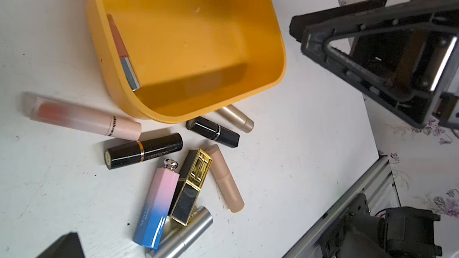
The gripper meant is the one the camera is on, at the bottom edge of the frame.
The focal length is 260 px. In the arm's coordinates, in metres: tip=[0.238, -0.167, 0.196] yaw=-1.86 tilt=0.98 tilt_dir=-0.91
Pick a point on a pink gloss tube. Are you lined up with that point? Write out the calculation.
Pink gloss tube: pixel (82, 116)
Going straight down, the gripper lands at: (84, 206)
Gap right in the image: about -0.014 m
Gap up in the image: about 0.072 m
Image right, in the arm's axes = (cos(yaw), sin(yaw)) = (cos(-1.86), sin(-1.86)) = (-0.285, -0.958)
Image up, in the arm's axes = (-sin(yaw), cos(yaw)) = (0.958, -0.285)
Move = gap right * image right + gap up * image up = -0.014 * (-0.285, -0.958) + 0.072 * (0.958, -0.285) = (0.073, -0.007) m
Goal = tip + move = (0.238, -0.167) + (0.073, -0.007) = (0.311, -0.174) m
Length of the move = sqrt(0.073^2 + (-0.007)^2) = 0.073 m
Lined up (within 0.02 m)? 0.073 >= 0.02, so no
